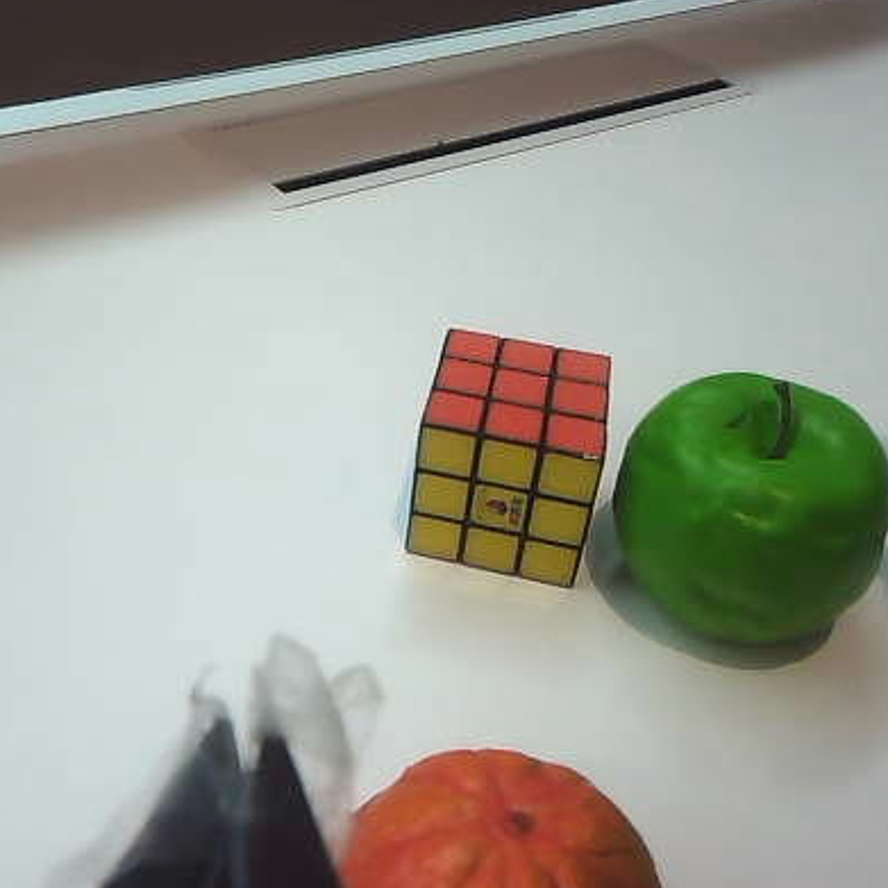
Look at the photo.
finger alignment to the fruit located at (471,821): Right by 3 cm, then down by 10 cm.
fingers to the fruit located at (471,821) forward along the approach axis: 7 cm.
